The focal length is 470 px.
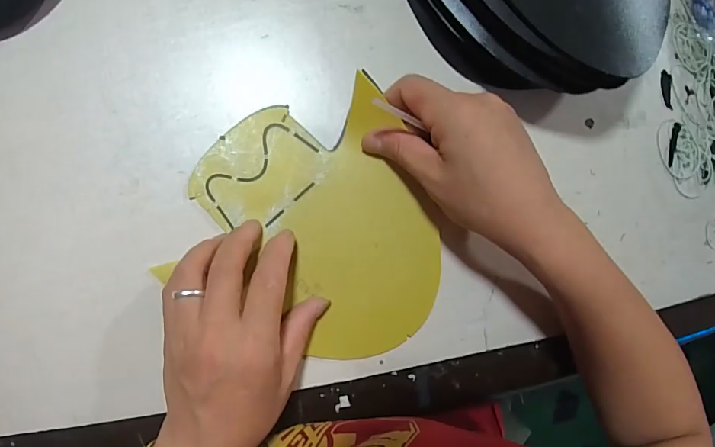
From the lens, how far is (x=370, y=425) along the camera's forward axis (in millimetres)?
268

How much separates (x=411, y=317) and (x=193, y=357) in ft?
0.492

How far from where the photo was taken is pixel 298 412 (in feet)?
1.037

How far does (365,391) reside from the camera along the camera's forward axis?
0.323 m

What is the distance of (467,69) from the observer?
0.325 m

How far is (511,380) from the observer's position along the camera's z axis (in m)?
0.335

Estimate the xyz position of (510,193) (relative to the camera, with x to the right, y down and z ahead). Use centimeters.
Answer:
(8.4, -1.9, 24.7)

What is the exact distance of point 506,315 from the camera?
328 mm

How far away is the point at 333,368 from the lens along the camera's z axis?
1.029ft

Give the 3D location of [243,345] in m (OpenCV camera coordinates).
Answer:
(-0.062, 0.066, 0.243)

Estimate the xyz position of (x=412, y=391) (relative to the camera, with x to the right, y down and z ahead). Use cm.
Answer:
(4.4, 12.0, 32.6)

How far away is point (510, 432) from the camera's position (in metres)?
0.445

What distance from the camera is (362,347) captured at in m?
0.315

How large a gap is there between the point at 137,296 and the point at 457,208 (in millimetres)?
222
